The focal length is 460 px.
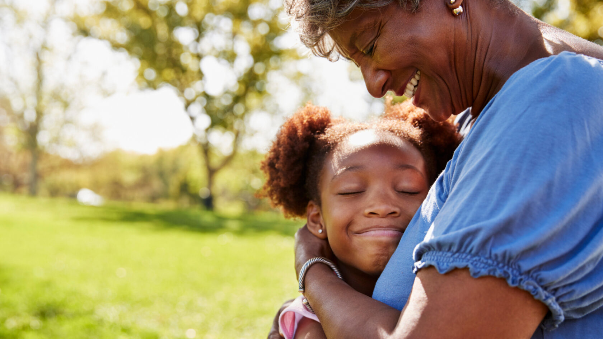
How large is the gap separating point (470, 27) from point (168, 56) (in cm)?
2259

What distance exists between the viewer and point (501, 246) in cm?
104

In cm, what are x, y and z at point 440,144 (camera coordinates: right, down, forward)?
(72, -13, 237)

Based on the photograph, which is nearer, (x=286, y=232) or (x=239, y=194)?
(x=286, y=232)

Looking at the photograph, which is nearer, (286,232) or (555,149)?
(555,149)

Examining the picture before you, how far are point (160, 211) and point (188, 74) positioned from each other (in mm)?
7430

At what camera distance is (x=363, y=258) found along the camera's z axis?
2.01 meters

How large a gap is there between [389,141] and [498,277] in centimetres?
120

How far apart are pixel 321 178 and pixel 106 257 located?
870cm

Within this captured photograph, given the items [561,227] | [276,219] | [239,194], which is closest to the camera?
[561,227]

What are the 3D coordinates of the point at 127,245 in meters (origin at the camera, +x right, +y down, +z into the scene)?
(-4.29, 1.88, 11.27)

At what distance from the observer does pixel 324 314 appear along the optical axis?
58.7 inches

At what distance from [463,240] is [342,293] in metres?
0.56

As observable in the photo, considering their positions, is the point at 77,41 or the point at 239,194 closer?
the point at 77,41

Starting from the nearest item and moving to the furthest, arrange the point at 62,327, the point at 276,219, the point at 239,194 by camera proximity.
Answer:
the point at 62,327 → the point at 276,219 → the point at 239,194

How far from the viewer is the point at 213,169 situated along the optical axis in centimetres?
2439

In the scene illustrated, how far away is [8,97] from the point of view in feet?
84.5

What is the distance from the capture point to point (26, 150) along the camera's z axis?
2898 cm

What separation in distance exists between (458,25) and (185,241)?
11445mm

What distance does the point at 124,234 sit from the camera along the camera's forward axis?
12.9 m

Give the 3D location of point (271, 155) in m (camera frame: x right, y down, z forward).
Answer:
(-0.19, -0.09, 2.83)

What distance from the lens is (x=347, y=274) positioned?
86.6 inches

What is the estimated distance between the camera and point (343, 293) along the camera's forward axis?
4.98ft
